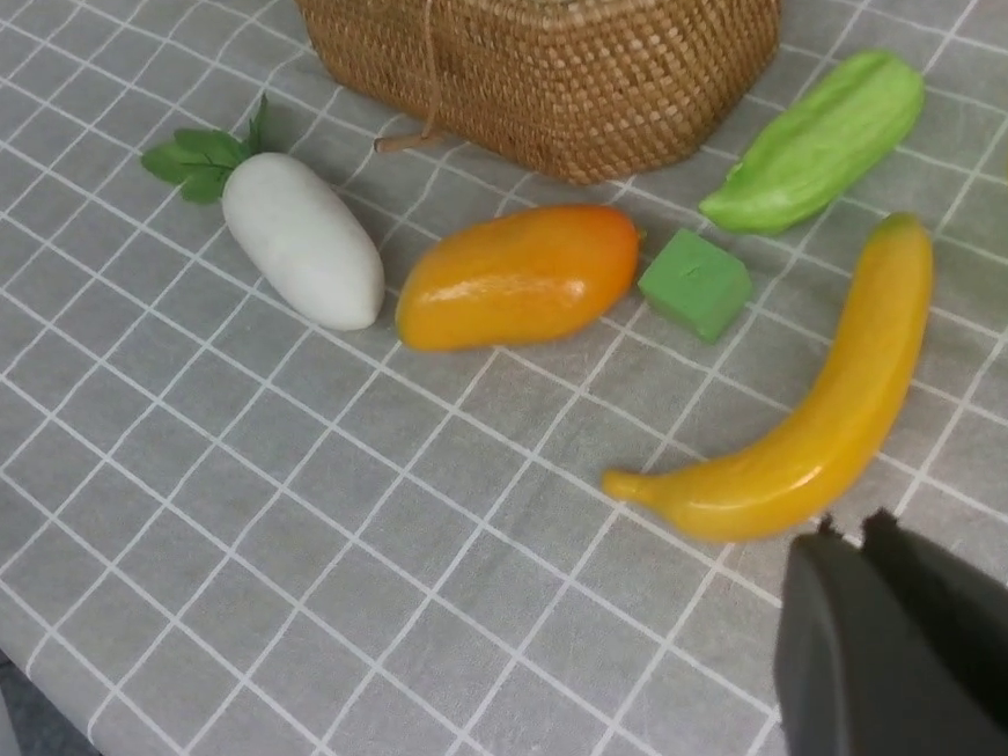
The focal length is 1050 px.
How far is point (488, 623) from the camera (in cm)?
46.2
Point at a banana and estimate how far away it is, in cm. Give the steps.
Position in the image: (815, 419)
Edges: (675, 527), (931, 296)
Span in the image = √((931 - 675)² + (527 - 296)²) = 345 px
Physical span ≈ 15.0 cm
Depth = focal length · physical span / span in the image = 1050 · 15.0 / 345 = 45.7 cm
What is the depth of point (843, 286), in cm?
49.8
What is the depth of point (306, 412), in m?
0.541
